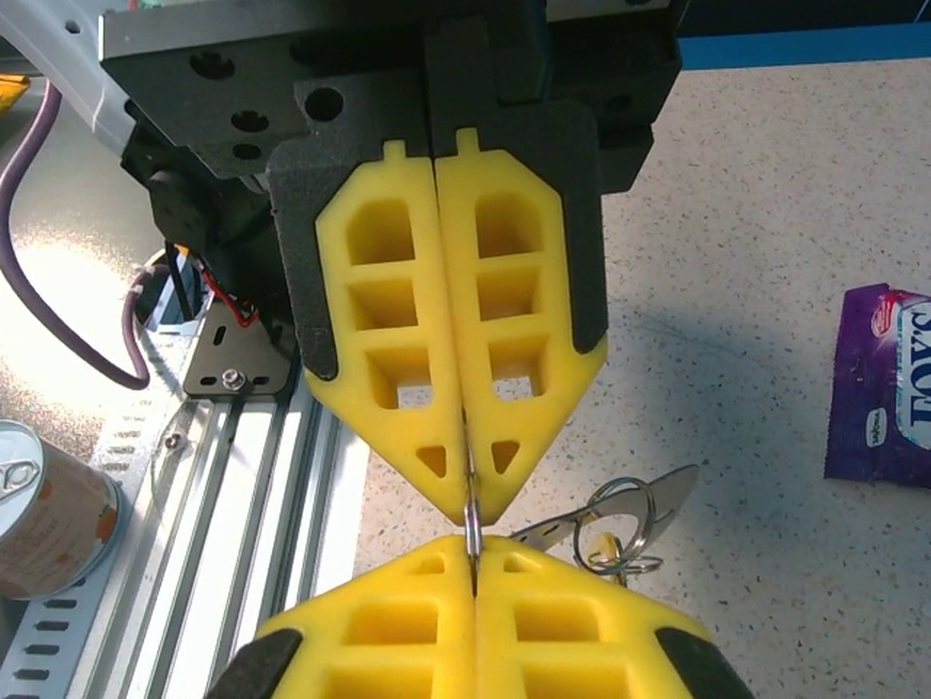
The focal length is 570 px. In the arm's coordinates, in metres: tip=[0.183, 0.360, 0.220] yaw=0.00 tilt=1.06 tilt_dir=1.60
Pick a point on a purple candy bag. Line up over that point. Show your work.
Purple candy bag: pixel (880, 401)
Where the gripper would land: (497, 680)
Offset right in the image ≈ 0.213 m
Offset up in the image ≈ 0.129 m
Image right, in the arm's axes = (cos(yaw), sin(yaw)) = (cos(0.00), sin(0.00)) = (1.000, 0.000)
Image up, in the arm's axes = (-sin(yaw), cos(yaw)) = (0.000, 1.000)
Move = offset right * image right + offset up * image up = 0.213 * (1.000, 0.000) + 0.129 * (0.000, 1.000) = (0.213, 0.129) m
Target = tip + move = (0.183, 0.360) + (0.213, 0.129) = (0.396, 0.489) m
Length of the move = sqrt(0.213^2 + 0.129^2) = 0.249 m
Lined up before the move (within 0.02 m)? 0.249 >= 0.02, so no
